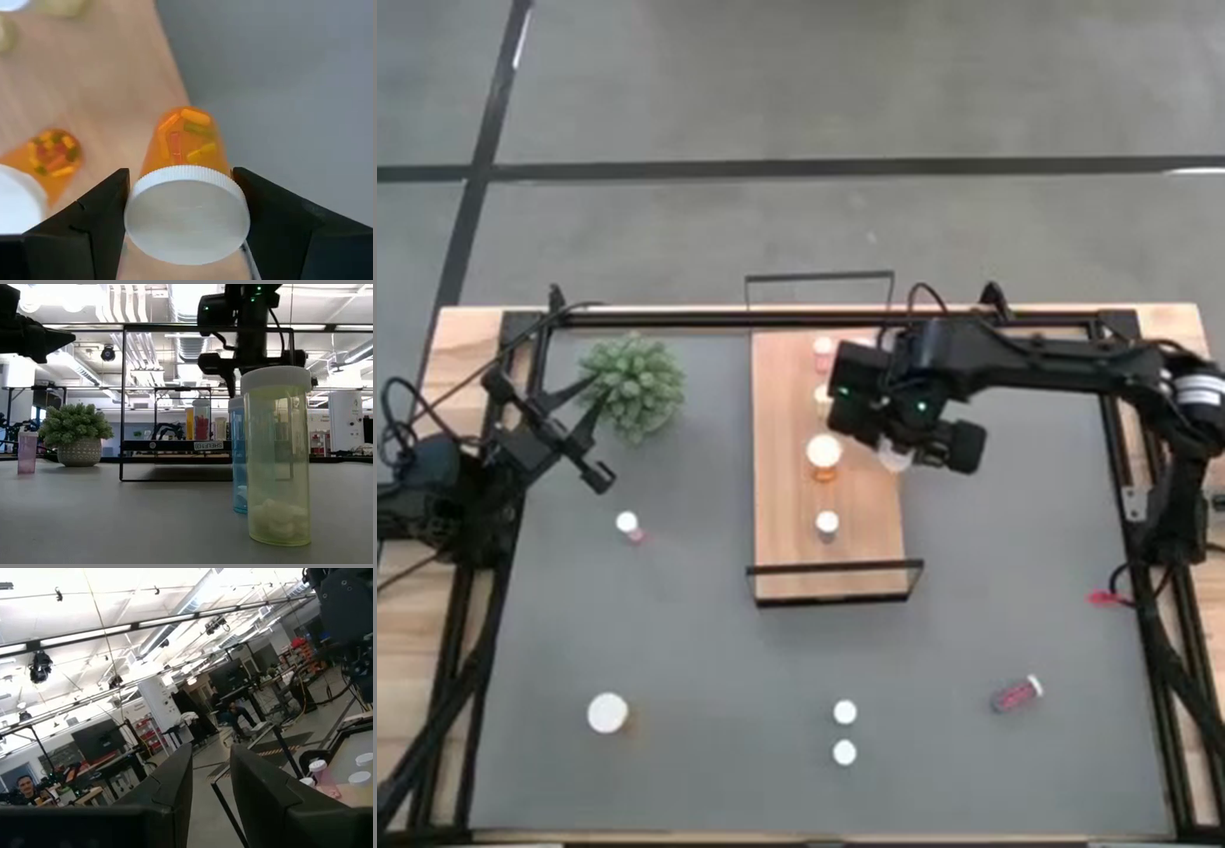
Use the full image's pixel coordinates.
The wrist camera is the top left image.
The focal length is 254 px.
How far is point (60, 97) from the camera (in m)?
0.167
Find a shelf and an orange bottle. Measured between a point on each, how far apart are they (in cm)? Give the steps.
Shelf: at (103, 101), depth ≈ 16.6 cm
Orange bottle: at (183, 194), depth ≈ 8.3 cm
Difference in the image plane ≈ 6.3 cm
Depth difference = 16.6 - 8.3 = 8.3 cm
Distance = sqrt(difference in the image plane^2 + depth difference^2) = sqrt(6.3^2 + 8.3^2) = 10.4 cm
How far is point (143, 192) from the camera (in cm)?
8.3
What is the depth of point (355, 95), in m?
0.198
